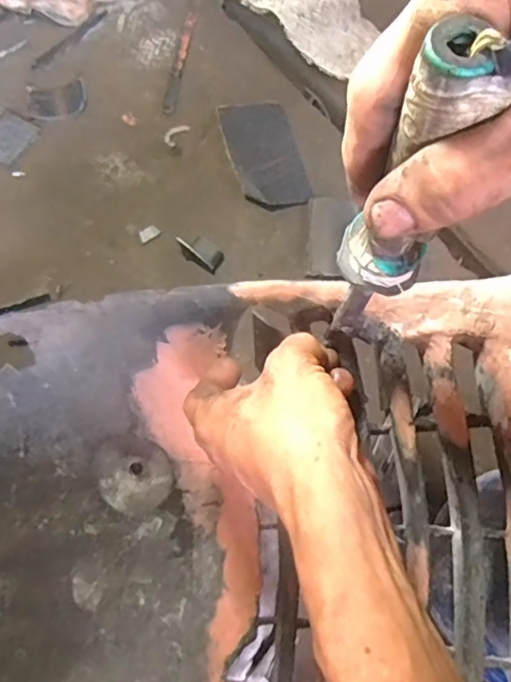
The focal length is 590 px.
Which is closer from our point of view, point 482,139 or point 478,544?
point 482,139

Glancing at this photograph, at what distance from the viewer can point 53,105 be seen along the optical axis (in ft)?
1.906

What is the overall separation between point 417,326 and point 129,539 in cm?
26.4

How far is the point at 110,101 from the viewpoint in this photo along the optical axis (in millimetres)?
593

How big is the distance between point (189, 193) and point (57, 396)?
24.2cm

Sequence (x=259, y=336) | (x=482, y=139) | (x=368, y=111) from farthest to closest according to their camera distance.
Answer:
(x=259, y=336) > (x=368, y=111) > (x=482, y=139)

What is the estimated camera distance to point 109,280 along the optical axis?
536 mm

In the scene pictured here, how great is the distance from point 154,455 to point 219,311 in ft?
0.450

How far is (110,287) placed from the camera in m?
0.535

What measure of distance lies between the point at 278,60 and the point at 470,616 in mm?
548

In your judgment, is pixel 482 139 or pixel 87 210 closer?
pixel 482 139

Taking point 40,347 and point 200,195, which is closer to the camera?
point 40,347

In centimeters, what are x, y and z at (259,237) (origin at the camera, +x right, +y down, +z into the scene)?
(0.4, -9.5, 54.2)

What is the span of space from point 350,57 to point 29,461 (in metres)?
0.473

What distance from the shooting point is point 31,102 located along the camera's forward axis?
58.0 cm

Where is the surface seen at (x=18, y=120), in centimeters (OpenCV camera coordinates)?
(-22.9, -21.4, 57.4)

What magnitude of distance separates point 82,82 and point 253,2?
18.7 centimetres

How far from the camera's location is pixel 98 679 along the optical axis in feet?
1.357

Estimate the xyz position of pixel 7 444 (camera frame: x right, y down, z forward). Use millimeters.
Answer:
(-186, 77, 444)

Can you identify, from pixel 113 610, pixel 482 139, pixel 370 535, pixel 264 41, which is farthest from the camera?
pixel 264 41

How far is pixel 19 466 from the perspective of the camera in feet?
1.466

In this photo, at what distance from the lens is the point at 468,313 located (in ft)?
0.990

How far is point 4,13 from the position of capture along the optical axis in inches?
24.52
